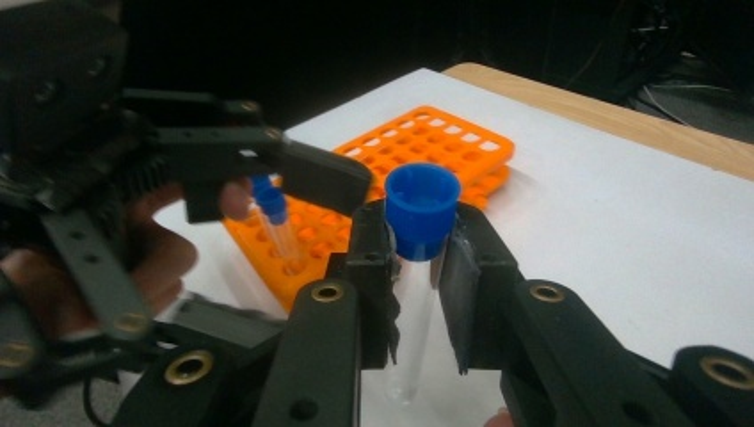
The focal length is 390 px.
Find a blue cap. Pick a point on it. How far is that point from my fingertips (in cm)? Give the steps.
Where the fingertips would meet: pixel (407, 235), depth: about 11.2 cm
Blue cap: pixel (422, 187), depth: about 7.6 cm
Ahead = object depth - fingertip depth = 7.6 - 11.2 = -3.6 cm
Right of the fingertips: about 0.0 cm
Down from the fingertips: about -1.2 cm
Total distance = sqrt(ahead^2 + right^2 + down^2) = sqrt((-3.6)^2 + 0.0^2 + (-1.2)^2) = 3.8 cm
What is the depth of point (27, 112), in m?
0.118
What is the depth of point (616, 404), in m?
0.042
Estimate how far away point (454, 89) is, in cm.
54.2
